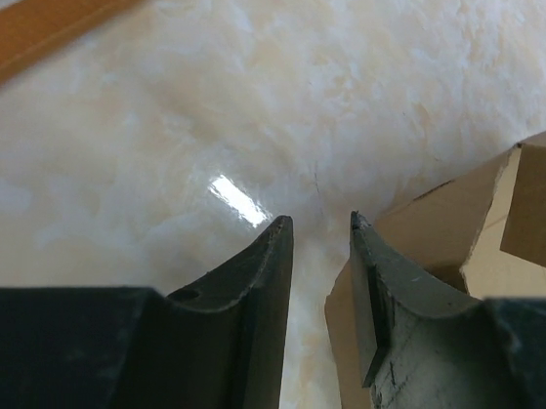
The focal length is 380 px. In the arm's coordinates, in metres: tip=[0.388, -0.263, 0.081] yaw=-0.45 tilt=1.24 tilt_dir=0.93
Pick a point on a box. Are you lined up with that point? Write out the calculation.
Box: at (530, 224)
Spot straight below the gripper: (262, 244)
Offset right in the image ≈ 0.052 m
Offset up in the image ≈ -0.004 m
Image right, in the arm's axes = (cos(yaw), sin(yaw)) = (cos(-0.45), sin(-0.45)) = (0.900, -0.435)
Image up, in the arm's axes = (-sin(yaw), cos(yaw)) = (0.435, 0.900)
Move = offset right * image right + offset up * image up = 0.052 * (0.900, -0.435) + (-0.004) * (0.435, 0.900) = (0.045, -0.026) m
Goal = tip + move = (0.388, -0.263) + (0.045, -0.026) = (0.433, -0.289) m
Distance to move = sqrt(0.045^2 + (-0.026)^2) = 0.052 m
Lined up (within 0.02 m)? 0.052 >= 0.02, so no
